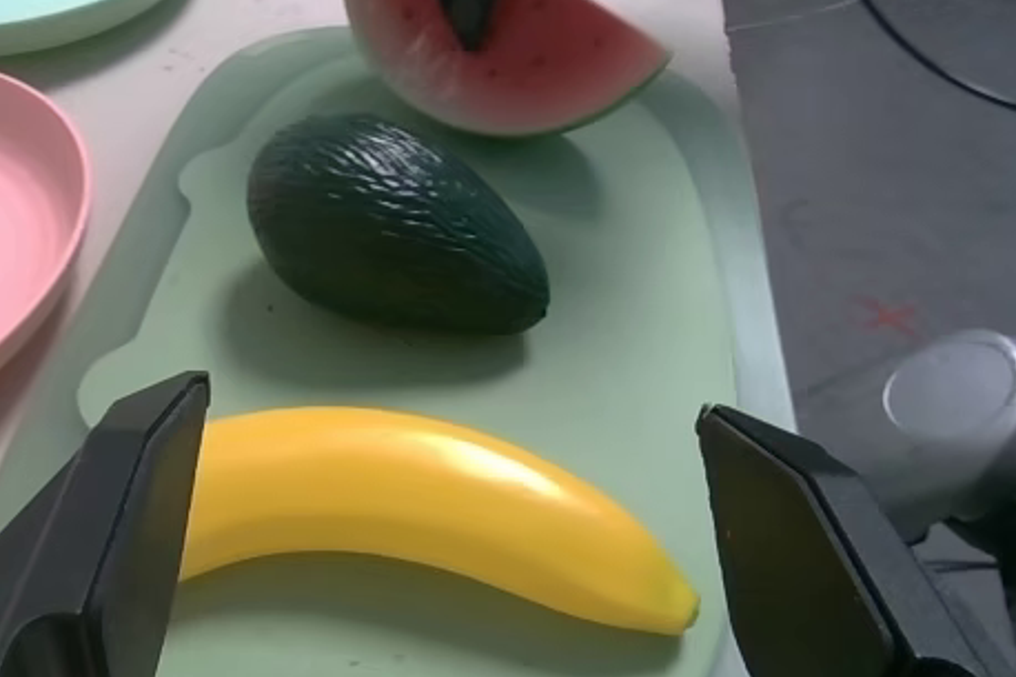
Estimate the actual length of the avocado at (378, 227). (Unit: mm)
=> The longest side of the avocado at (378, 227) is approximately 82 mm.
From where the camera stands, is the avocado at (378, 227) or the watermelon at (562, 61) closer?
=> Looking at the avocado at (378, 227) and the watermelon at (562, 61), what sits nearer the lens is the avocado.
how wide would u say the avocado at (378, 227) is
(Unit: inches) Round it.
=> The avocado at (378, 227) measures 2 in across.
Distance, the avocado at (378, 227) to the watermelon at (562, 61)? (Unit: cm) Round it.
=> The distance of the avocado at (378, 227) from the watermelon at (562, 61) is about 8 cm.
